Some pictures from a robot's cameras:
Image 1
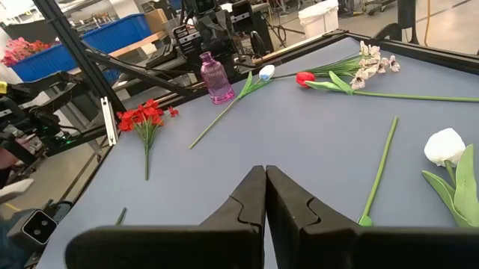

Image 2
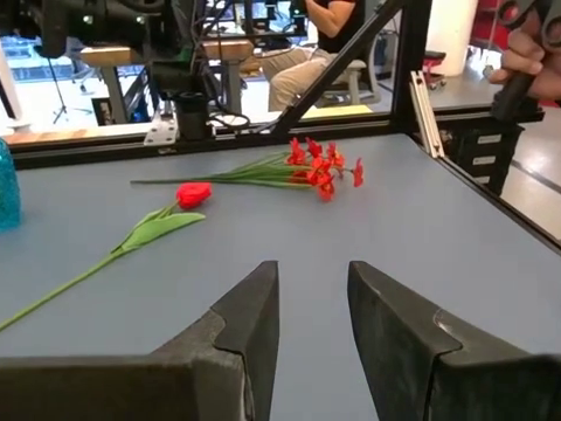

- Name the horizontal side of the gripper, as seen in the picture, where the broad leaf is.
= left
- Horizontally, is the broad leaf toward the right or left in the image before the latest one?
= right
